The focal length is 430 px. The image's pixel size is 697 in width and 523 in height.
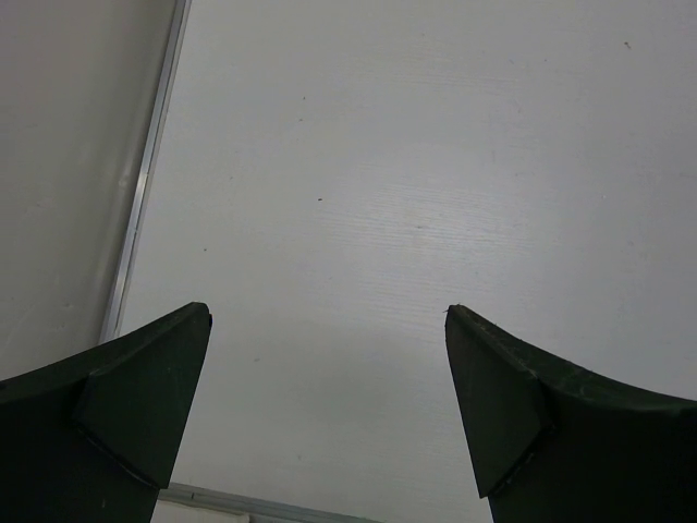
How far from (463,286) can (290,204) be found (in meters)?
0.20

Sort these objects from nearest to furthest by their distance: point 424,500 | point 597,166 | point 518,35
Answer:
point 424,500
point 597,166
point 518,35

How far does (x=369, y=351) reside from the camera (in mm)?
435

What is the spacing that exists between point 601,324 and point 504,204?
152 millimetres

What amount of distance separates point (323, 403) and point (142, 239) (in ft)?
0.88

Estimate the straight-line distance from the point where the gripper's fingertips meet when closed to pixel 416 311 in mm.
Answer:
301

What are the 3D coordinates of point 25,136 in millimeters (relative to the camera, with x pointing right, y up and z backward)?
(-279, 114, -375)

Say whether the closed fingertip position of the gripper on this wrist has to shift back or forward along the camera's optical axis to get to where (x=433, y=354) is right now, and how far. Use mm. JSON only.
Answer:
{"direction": "forward", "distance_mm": 280}

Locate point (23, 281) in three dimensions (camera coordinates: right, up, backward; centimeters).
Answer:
(-29.3, -1.5, -39.0)

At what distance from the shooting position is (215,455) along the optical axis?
432 millimetres

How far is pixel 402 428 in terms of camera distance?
42.1 cm

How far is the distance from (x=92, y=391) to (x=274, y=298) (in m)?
0.37

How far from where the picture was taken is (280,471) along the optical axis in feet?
1.39

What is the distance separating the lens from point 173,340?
121mm

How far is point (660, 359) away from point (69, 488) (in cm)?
49.5

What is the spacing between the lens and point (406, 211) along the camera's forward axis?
45.3 centimetres

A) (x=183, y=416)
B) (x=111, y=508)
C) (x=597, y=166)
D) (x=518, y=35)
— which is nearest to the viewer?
(x=111, y=508)

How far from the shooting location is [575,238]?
43.5 cm

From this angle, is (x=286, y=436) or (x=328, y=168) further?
(x=328, y=168)

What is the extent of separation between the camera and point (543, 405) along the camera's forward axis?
0.249ft

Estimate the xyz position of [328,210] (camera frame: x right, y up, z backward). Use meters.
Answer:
(-0.013, 0.059, -0.461)

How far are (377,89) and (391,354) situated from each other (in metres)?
0.29

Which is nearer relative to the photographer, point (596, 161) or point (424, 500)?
point (424, 500)

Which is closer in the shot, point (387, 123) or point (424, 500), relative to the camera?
point (424, 500)

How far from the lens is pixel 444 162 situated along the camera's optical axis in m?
0.46

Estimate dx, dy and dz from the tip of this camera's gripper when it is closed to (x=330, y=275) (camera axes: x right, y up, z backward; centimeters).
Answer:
(-0.5, 0.7, -30.0)

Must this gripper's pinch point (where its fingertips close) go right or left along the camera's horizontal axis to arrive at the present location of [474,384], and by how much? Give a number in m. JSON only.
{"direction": "right", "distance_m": 0.042}
